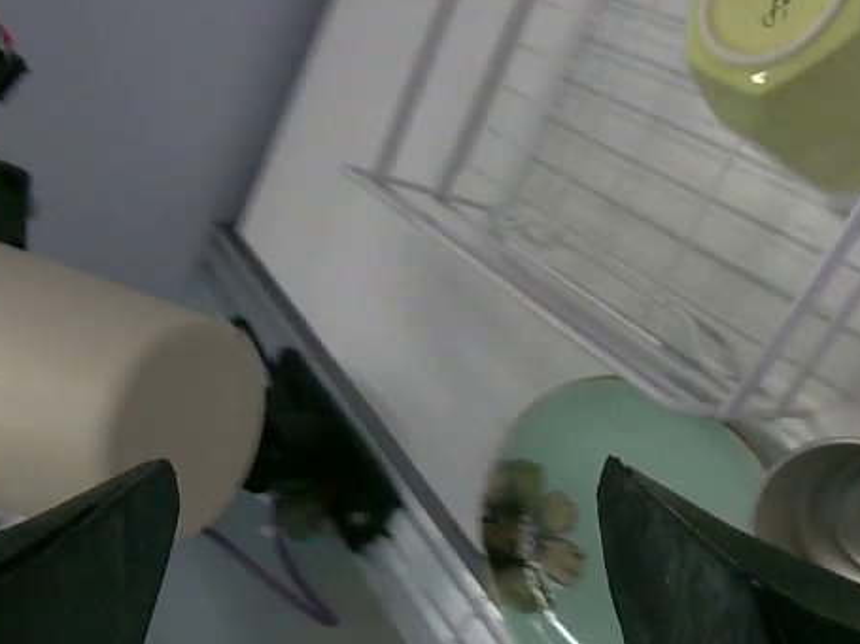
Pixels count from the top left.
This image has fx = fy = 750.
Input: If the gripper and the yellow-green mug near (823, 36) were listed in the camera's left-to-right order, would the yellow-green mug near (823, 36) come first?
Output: No
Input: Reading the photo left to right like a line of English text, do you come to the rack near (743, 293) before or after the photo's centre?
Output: After
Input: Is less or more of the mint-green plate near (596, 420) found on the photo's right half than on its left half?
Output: More
